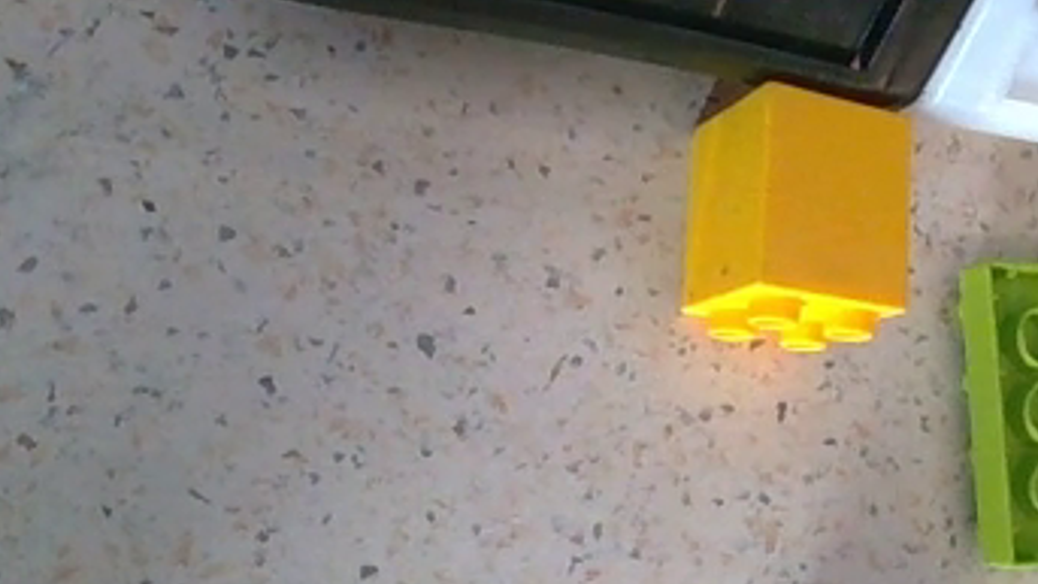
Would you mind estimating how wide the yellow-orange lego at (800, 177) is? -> Approximately 4.1 centimeters.
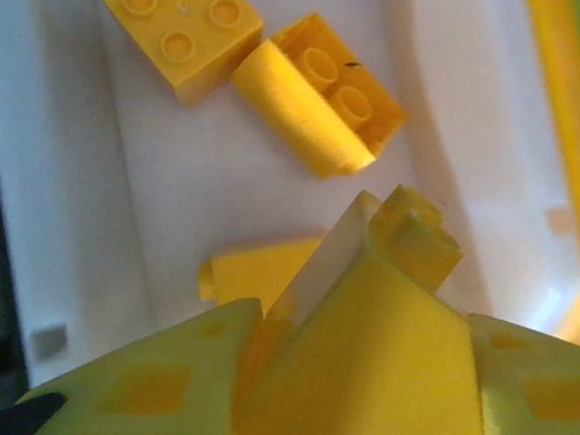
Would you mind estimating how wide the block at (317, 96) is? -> Approximately 4.7 centimeters.
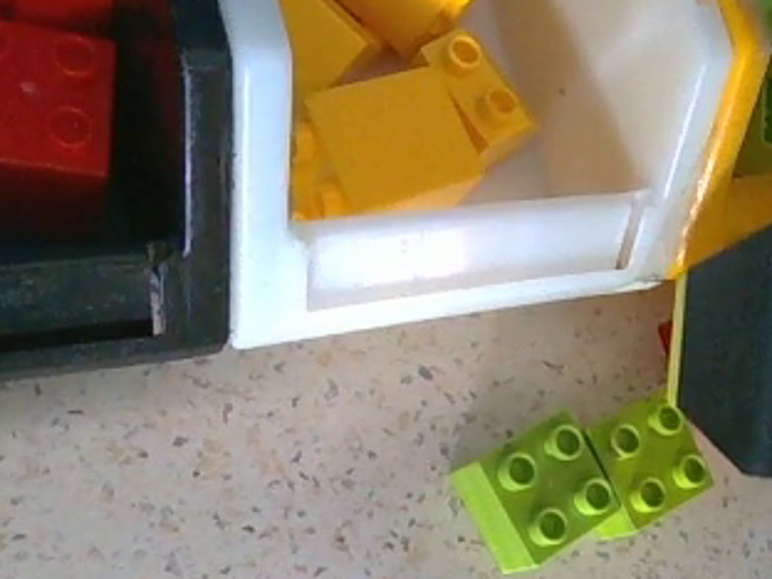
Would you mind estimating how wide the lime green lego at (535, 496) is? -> Approximately 3.5 centimeters.
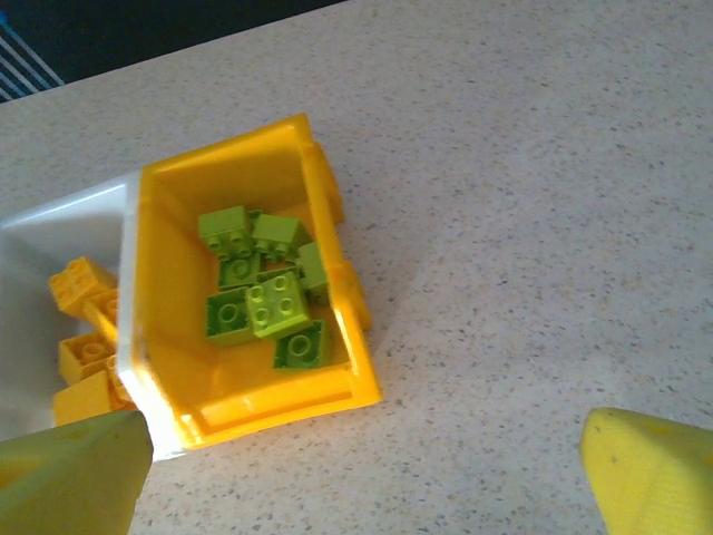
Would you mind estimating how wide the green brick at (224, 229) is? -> Approximately 3.4 centimeters.
